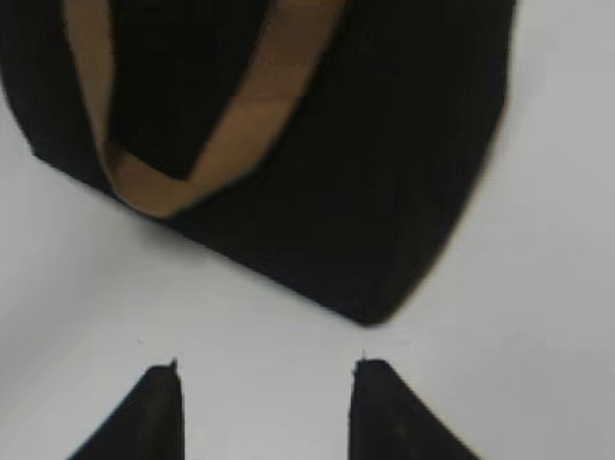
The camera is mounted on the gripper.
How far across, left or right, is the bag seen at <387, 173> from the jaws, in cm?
Right by 5.5 cm.

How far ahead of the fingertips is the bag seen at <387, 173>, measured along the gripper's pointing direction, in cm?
19.6 cm.

